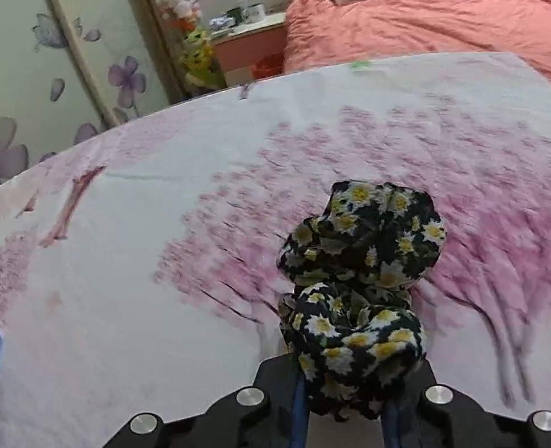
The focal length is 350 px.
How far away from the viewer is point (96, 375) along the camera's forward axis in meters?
0.153

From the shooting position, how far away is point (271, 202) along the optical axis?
0.200 meters

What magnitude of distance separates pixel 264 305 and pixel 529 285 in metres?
0.116

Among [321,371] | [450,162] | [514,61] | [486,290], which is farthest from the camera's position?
[514,61]

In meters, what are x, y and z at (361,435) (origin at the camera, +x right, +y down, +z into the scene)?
(0.027, 0.072, 0.103)

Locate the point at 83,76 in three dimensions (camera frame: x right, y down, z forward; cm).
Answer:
(-88.4, -64.5, 130.9)

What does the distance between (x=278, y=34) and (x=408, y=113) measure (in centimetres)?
165.0

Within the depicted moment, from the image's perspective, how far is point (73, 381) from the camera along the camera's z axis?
15.5 centimetres

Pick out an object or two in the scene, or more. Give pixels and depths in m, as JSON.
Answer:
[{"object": "black daisy-print cloth wad", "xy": [361, 280], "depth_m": 0.096}]

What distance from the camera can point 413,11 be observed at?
1269mm

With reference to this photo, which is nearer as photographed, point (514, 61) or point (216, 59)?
point (514, 61)

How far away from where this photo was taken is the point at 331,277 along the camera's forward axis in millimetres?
100

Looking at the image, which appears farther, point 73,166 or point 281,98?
point 73,166

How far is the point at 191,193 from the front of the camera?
0.754 ft

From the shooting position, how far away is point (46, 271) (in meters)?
0.227

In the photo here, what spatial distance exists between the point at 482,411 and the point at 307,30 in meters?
1.450

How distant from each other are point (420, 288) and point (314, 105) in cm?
18.0

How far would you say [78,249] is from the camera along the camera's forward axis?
0.757 feet
